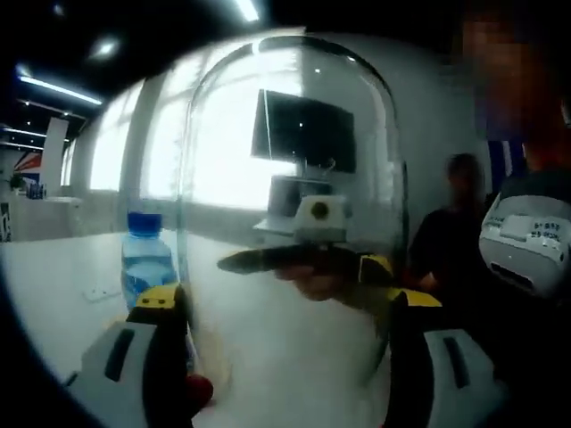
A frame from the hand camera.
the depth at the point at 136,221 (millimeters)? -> 134 millimeters, roughly.
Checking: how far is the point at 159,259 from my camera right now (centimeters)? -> About 14.3 centimeters from the camera.
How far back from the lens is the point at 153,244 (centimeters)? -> 14.3 centimeters from the camera.
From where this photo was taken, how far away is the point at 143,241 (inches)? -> The camera is 5.3 inches from the point at 143,241.
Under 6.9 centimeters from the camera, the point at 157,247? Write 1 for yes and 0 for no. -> 0
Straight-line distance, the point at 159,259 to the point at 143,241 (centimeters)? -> Estimated: 2.4 centimeters.
